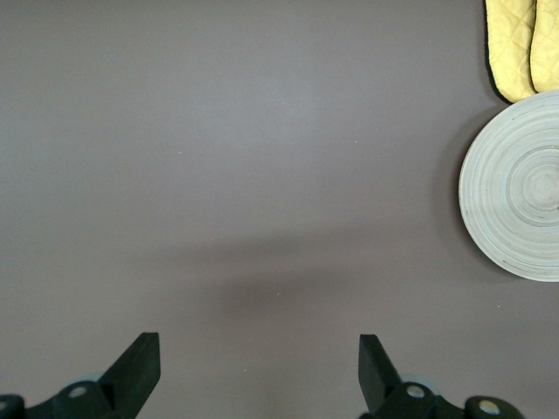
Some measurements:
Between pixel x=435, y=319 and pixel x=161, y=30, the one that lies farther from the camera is pixel x=435, y=319.
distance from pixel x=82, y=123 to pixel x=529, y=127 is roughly 0.705 m
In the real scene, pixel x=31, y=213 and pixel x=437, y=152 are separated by 0.664 m, point to point.
